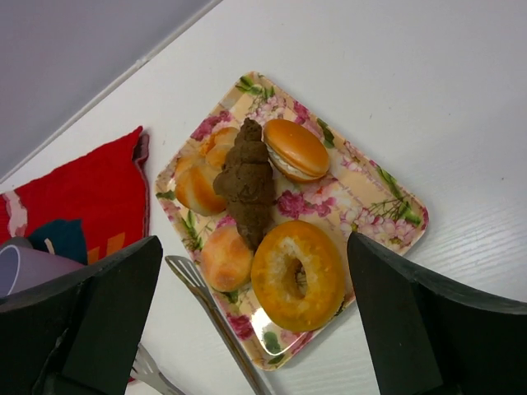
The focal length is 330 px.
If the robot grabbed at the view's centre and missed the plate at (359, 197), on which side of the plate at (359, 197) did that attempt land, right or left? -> left
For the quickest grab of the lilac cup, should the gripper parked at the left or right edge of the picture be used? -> left
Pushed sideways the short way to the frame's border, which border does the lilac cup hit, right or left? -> left
